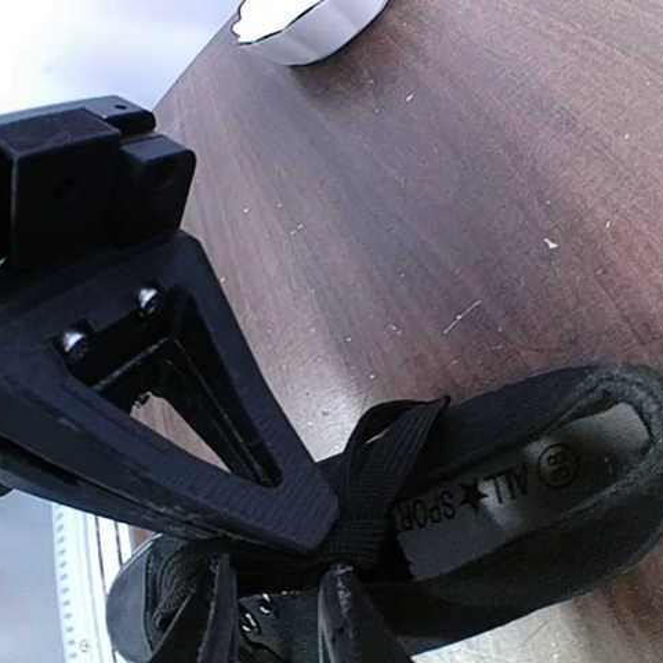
Prompt: Imagine arms parked at each side of the frame. Which arm, right or left, would need to stretch less to reach the insole?
Response: right

Prompt: If the gripper needs to retreat from the insole, does it go left or right from the camera's viewpoint?
Response: left

